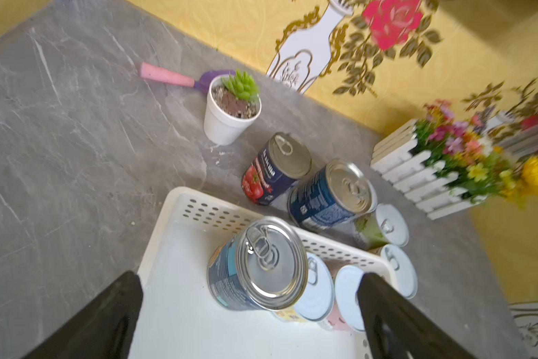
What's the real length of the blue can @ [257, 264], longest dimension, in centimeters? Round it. 12 cm.
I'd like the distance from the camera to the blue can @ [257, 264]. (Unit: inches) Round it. 9 in.
